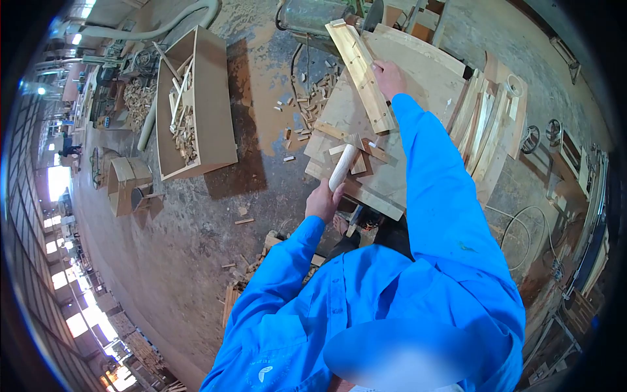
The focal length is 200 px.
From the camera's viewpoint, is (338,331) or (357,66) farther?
(357,66)

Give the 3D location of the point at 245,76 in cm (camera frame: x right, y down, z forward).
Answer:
(-62.0, -108.5, 148.6)

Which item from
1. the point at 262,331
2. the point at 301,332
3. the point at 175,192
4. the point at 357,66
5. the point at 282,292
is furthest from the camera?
the point at 175,192

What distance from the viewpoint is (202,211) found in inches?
71.79

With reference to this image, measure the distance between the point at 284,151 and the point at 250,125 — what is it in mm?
383

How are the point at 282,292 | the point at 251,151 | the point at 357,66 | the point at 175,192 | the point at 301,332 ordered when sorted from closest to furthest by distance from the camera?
the point at 301,332, the point at 282,292, the point at 357,66, the point at 251,151, the point at 175,192

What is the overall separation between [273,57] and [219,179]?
1.195 meters

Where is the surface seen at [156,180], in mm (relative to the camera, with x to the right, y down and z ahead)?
(-2058, -217, 2011)

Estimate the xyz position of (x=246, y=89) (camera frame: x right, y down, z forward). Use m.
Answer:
(-0.593, -0.935, 1.492)

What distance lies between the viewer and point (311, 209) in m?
0.558

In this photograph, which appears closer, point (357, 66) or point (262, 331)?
point (262, 331)

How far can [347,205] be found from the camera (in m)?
0.918

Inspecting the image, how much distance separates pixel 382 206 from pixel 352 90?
367mm

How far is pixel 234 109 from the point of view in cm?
154.9

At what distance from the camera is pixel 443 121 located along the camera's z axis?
484 millimetres

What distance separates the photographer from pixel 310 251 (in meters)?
0.493

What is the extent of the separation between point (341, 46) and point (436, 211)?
560 mm

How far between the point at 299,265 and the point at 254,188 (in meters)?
1.276

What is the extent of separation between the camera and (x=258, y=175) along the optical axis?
1587mm

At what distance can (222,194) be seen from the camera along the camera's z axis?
171.5 centimetres

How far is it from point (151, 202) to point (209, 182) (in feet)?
4.159

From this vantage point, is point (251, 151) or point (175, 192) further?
point (175, 192)

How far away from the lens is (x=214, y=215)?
1781 millimetres
